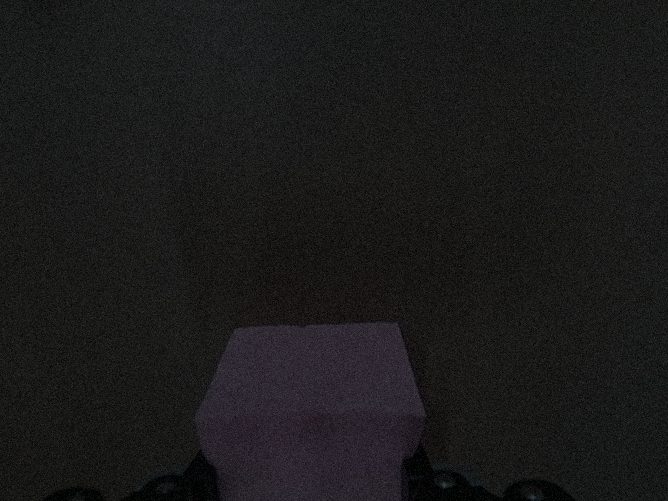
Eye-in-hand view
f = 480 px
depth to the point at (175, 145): 16.3 cm.
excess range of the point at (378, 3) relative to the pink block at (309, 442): 3.4 cm.
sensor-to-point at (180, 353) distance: 17.8 cm.
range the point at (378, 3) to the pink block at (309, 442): 13.5 cm.
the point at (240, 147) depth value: 16.3 cm.
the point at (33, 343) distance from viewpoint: 17.7 cm.
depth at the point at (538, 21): 15.4 cm.
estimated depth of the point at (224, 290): 17.4 cm.
